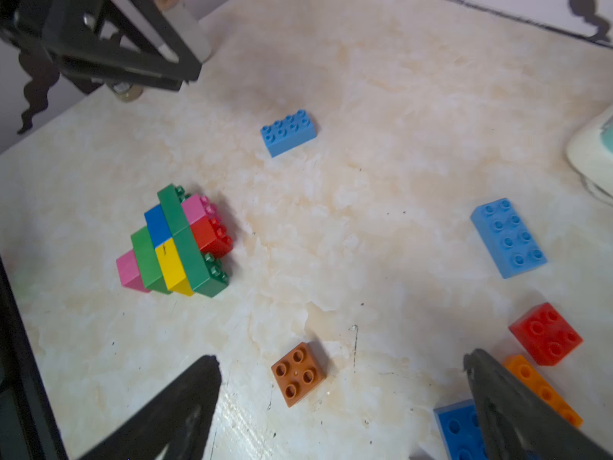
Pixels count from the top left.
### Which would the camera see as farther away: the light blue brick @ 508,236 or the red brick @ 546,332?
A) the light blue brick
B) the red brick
A) the light blue brick

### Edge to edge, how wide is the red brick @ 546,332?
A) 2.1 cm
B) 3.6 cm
B) 3.6 cm

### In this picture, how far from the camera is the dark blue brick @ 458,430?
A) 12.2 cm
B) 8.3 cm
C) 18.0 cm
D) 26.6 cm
C) 18.0 cm

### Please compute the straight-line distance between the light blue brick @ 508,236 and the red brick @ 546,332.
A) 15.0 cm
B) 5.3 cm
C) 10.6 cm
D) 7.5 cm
D) 7.5 cm

